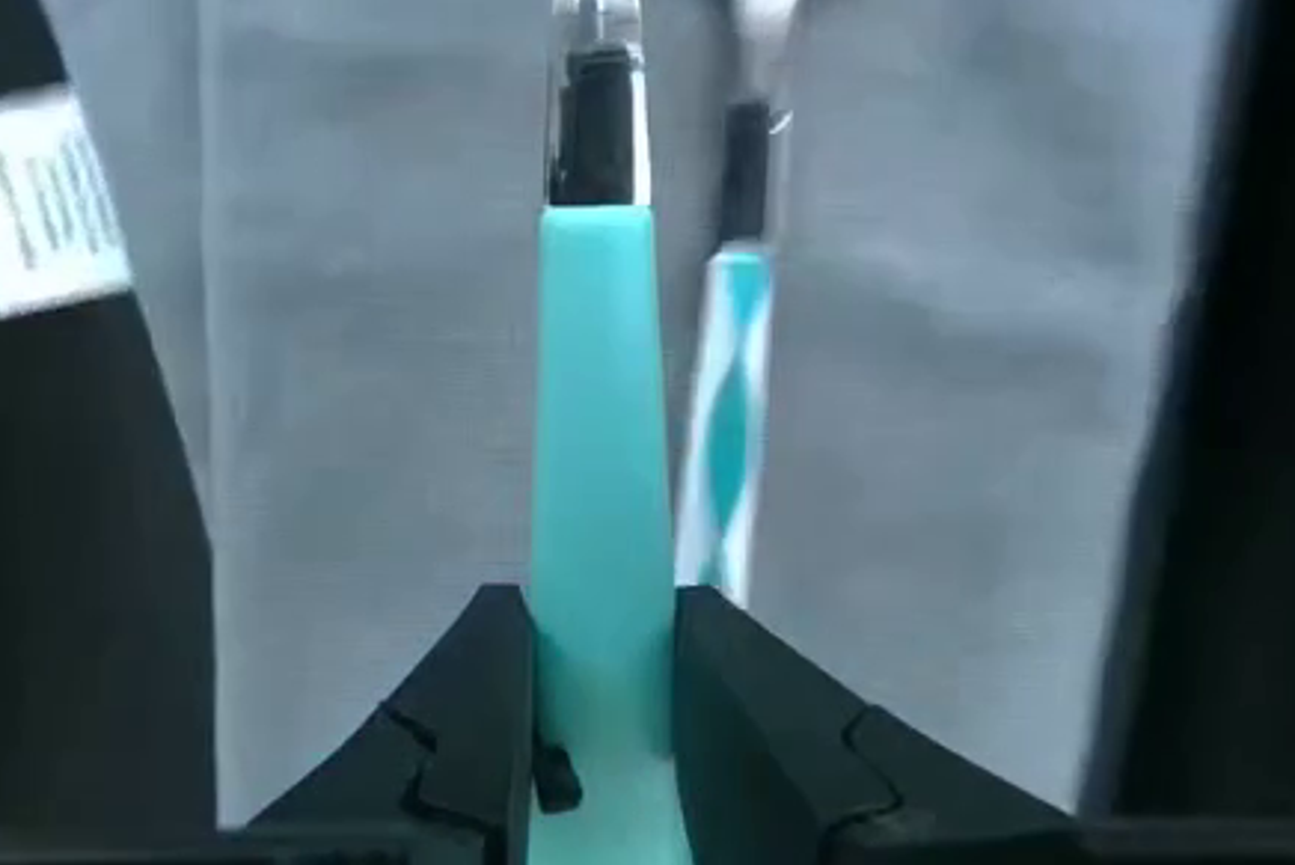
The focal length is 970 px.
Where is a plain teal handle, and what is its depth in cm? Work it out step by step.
Location: (607, 863)
Opposite edges: (532, 608), (672, 610)
Apparent span = √((672 - 532)² + (610 - 608)²) = 140 px
Actual span ≈ 1.4 cm
Depth = focal length × actual span / apparent span = 970 × 1.4 / 140 = 9.7 cm
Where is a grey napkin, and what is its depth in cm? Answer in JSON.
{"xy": [1002, 60], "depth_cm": 11.6}
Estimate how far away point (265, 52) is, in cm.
12.5
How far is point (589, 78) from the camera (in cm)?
8.9
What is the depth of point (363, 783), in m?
0.06
